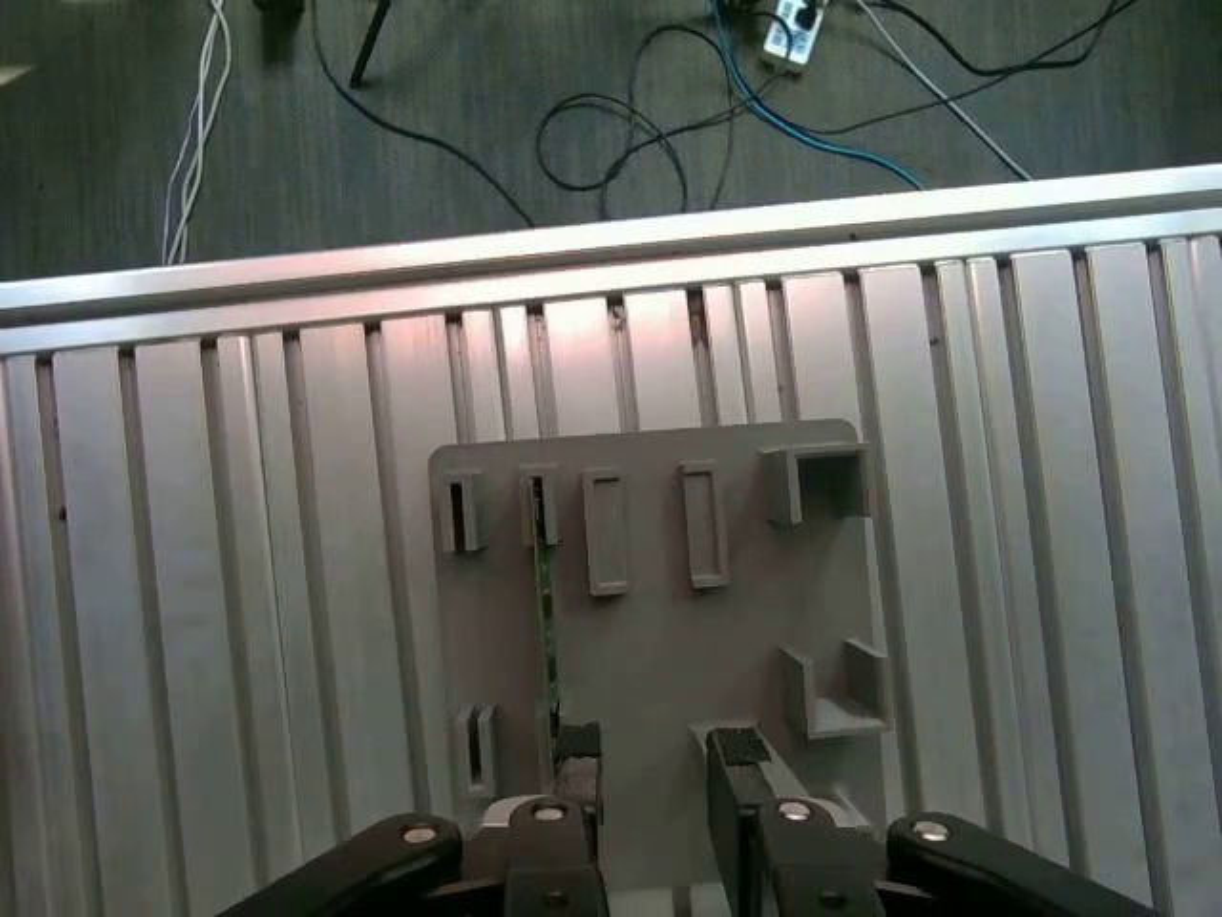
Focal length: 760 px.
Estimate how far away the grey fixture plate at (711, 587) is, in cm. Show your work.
True span ≈ 20.5 cm
Edge pixels: (446, 674), (873, 641)
Apparent span = √((873 - 446)² + (674 - 641)²) = 428 px
Distance = focal length × true span / apparent span = 760 × 20.5 / 428 = 36.4 cm
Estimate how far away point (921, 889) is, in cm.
10.2
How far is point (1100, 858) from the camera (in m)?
0.370
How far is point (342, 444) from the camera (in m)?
0.366
